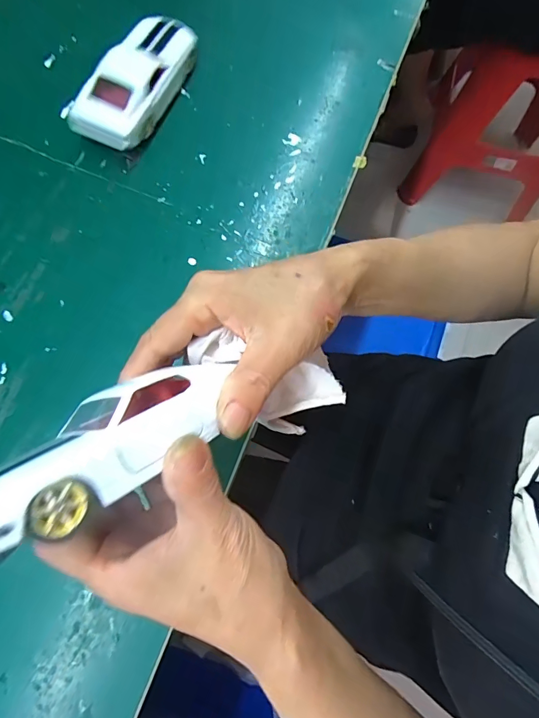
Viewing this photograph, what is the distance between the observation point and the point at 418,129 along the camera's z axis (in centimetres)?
121.9

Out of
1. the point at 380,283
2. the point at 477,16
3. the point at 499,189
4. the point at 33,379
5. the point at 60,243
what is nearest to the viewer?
the point at 380,283

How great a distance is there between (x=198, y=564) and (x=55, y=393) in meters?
0.19

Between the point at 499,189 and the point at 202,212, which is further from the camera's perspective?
the point at 499,189

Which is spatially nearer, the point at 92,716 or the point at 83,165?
the point at 92,716

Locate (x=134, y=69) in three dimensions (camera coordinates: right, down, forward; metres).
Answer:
(-0.108, -0.230, 0.320)

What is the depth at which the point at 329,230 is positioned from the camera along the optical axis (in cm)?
33.3

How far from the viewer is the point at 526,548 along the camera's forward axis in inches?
7.28

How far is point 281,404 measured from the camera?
0.757 ft

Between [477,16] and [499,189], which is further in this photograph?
[499,189]

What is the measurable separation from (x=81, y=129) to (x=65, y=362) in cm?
19.0

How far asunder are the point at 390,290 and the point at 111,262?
213mm

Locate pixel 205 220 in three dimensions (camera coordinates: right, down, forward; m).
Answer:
(-0.053, -0.113, 0.329)

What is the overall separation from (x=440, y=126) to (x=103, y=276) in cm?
109.7

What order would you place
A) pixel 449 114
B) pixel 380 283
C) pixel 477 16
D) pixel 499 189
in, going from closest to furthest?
pixel 380 283, pixel 477 16, pixel 449 114, pixel 499 189

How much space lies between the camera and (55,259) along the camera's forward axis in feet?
1.02

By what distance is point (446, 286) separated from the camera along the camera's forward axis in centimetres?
26.7

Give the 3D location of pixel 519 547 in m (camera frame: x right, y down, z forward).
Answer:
(0.117, 0.089, 0.188)

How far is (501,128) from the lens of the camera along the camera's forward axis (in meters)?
1.31

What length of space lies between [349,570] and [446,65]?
4.627 feet

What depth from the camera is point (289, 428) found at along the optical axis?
0.809ft

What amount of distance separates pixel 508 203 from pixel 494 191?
0.07m

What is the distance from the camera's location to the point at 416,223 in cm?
123.5
